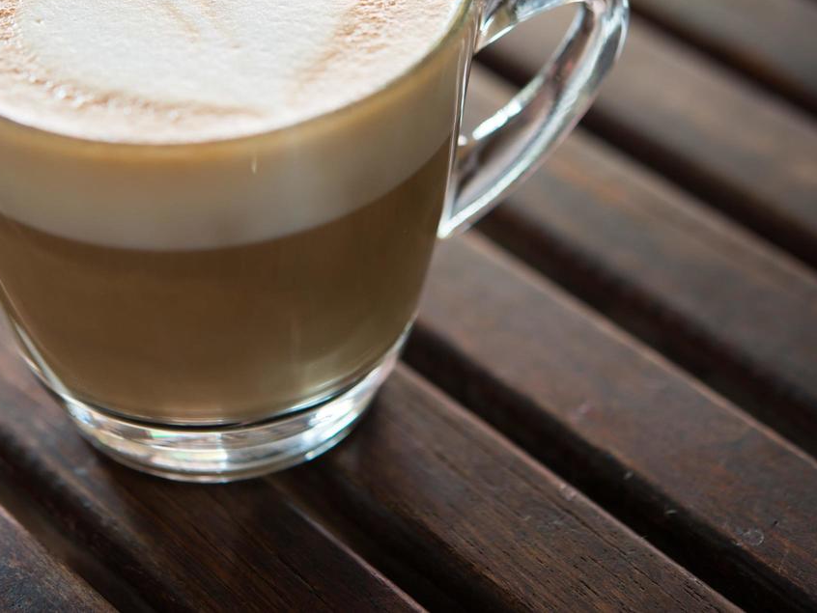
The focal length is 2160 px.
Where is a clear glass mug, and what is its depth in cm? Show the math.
Position in the image: (255, 217)
Opposite edges: (16, 337), (624, 30)
Size in the image = √((624 − 16)² + (337 − 30)²) = 681 px
Physical size ≈ 10.4 cm
Distance = focal length × physical size / size in the image = 2160 × 10.4 / 681 = 33.0 cm
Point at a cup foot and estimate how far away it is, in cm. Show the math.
Position in the image: (231, 440)
Opposite edges: (92, 443), (373, 401)
Size in the image = √((373 − 92)² + (443 − 401)²) = 284 px
Physical size ≈ 4.6 cm
Distance = focal length × physical size / size in the image = 2160 × 4.6 / 284 = 35.0 cm
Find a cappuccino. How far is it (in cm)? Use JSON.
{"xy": [200, 120], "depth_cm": 31.0}
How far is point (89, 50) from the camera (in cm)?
32.4
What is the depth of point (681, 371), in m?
0.370
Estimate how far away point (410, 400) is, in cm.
36.5
